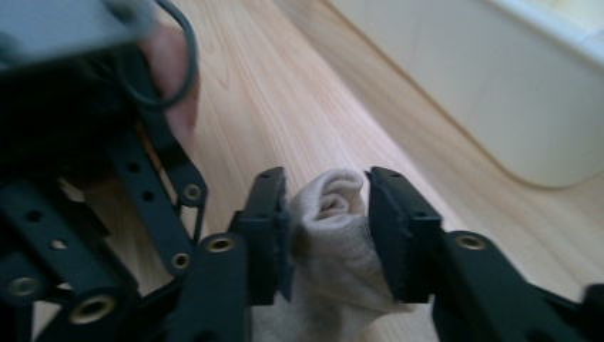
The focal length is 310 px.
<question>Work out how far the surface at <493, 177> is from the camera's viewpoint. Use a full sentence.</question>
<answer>Relative to the camera, the surface at <493, 177> sits at a depth of 17.2 cm.</answer>
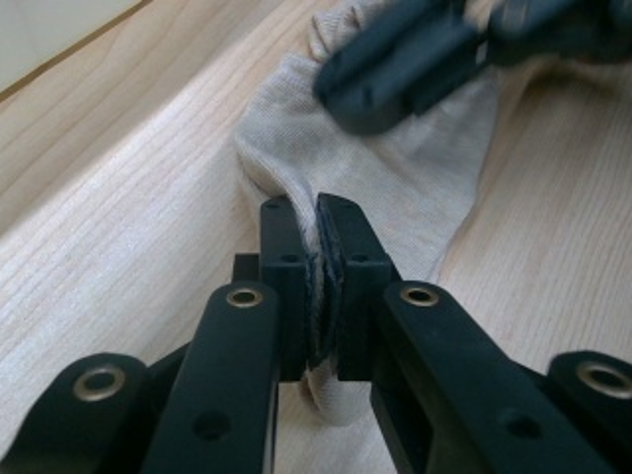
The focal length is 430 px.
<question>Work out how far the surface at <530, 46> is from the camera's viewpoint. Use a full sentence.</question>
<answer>Relative to the camera, the surface at <530, 46> sits at a depth of 10.9 cm.</answer>
